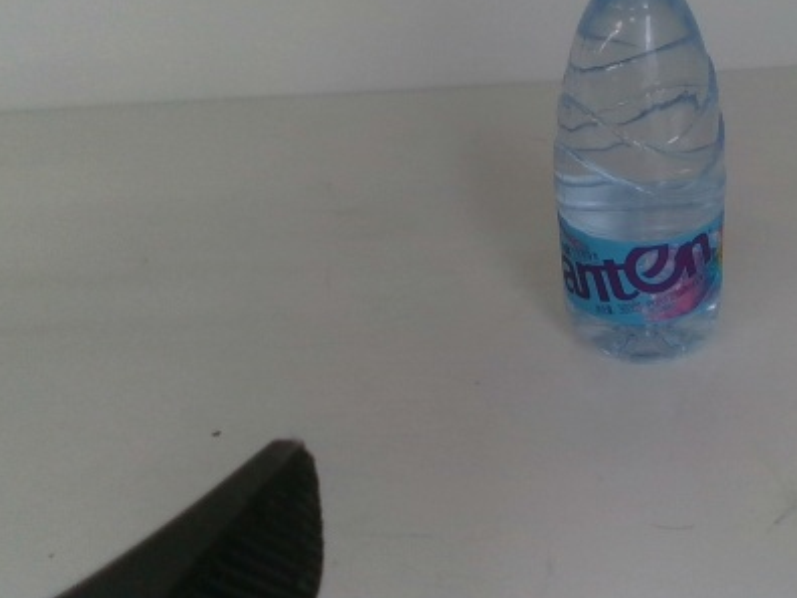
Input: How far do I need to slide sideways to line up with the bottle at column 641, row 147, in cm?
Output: Right 3.1 centimetres
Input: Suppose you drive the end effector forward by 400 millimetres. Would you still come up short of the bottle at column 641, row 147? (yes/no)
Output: No
